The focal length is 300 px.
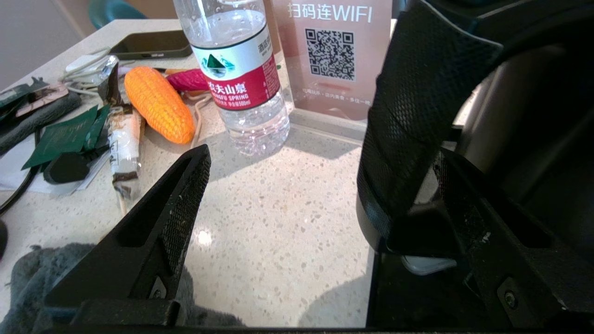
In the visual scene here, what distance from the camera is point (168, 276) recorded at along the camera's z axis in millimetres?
82

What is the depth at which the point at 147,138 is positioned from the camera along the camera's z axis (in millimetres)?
351

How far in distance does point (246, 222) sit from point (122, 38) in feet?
1.763

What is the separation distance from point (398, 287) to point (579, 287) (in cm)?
14.2

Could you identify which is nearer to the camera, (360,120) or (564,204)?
(564,204)

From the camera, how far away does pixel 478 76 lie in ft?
0.239

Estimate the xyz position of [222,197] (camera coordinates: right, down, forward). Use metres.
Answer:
(-0.066, 0.025, 0.271)

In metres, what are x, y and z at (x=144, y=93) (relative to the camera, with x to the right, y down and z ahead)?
(-0.169, -0.086, 0.333)

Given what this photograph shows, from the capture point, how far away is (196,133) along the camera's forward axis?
1.079 ft

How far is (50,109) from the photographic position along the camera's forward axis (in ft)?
1.312

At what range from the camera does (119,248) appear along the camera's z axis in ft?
0.238

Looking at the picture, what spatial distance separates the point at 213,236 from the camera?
0.247 meters

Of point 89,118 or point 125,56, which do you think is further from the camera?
point 125,56

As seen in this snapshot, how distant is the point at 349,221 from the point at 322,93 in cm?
13.0

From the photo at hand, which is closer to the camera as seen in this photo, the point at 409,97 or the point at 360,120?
the point at 409,97

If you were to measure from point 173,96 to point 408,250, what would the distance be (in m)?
0.296

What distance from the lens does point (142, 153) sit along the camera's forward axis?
0.334 meters
